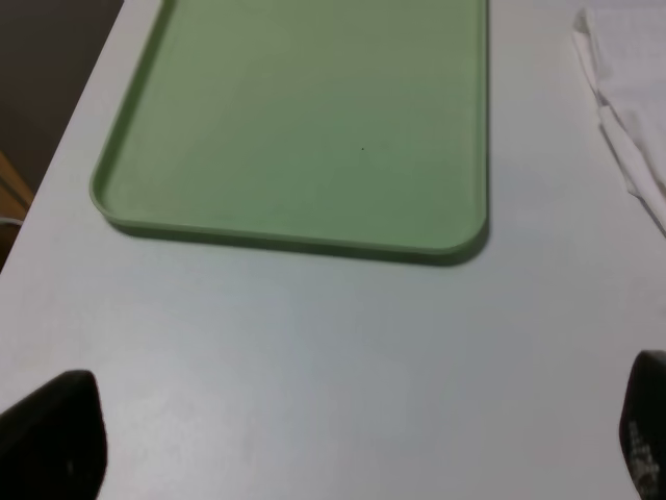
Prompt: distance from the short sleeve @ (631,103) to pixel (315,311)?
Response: Roughly 11.1 inches.

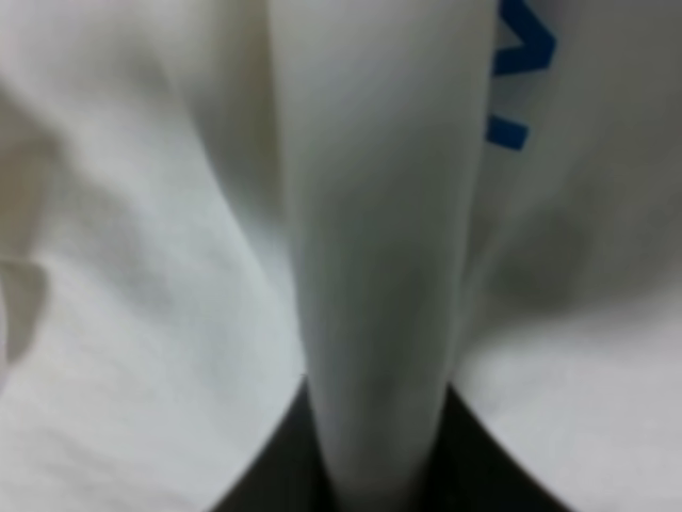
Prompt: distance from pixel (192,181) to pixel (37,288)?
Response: Roughly 2.2 inches.

